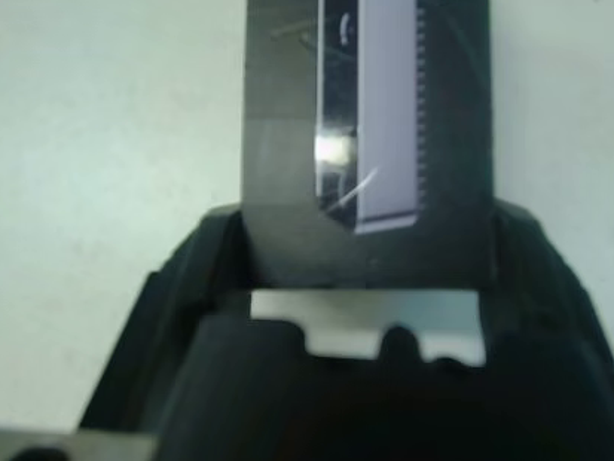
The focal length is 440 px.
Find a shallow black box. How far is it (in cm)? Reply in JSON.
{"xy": [367, 185], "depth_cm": 9.8}
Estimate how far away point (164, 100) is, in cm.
13.7
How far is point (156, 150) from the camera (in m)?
0.135
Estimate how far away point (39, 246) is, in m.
0.127
